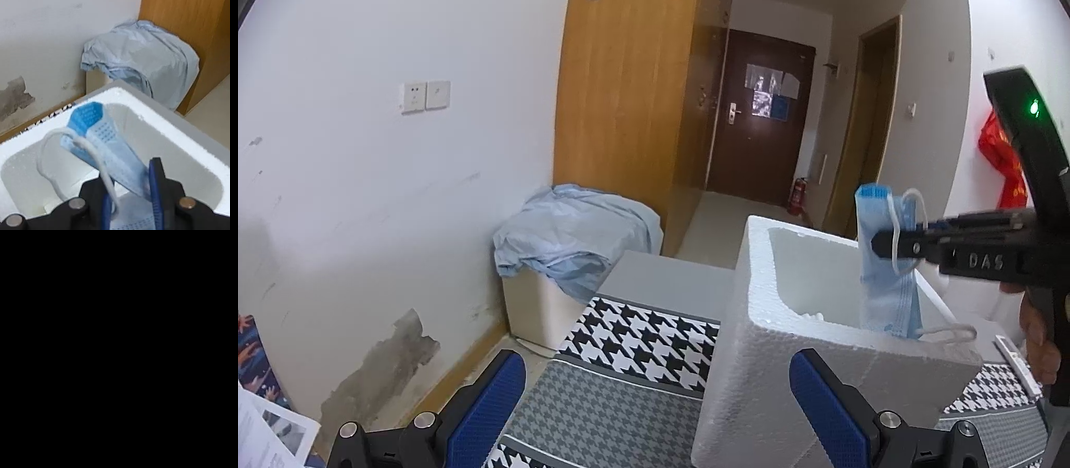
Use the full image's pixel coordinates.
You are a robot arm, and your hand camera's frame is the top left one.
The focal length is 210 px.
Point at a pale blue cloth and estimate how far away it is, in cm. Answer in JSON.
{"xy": [140, 57], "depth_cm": 112.2}
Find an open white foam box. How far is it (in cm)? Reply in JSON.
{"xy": [229, 177], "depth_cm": 16.6}
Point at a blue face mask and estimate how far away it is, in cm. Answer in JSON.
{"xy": [103, 147], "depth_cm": 10.6}
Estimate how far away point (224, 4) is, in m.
1.016
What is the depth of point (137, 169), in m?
0.112
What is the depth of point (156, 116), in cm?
21.3
